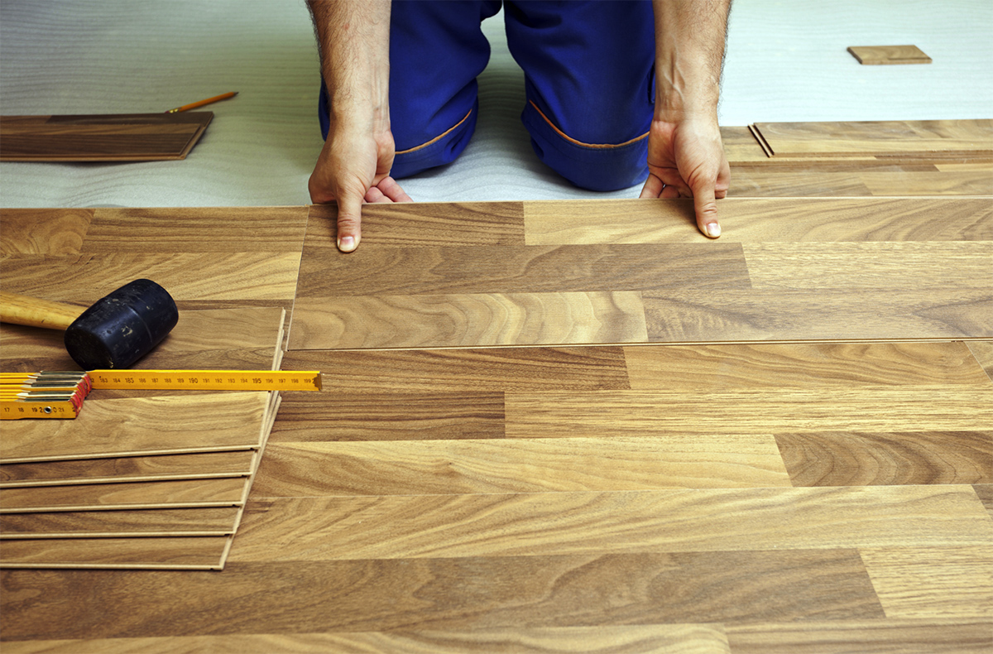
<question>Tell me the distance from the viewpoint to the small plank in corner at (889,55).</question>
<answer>1318 millimeters</answer>
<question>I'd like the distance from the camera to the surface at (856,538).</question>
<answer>618 millimeters</answer>
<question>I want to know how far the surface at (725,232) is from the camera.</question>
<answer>827 millimeters</answer>
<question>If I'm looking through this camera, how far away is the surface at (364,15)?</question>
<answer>893 millimeters</answer>
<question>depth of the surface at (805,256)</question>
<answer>804 millimeters</answer>
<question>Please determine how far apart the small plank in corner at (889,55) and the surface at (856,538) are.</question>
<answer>928 millimeters</answer>
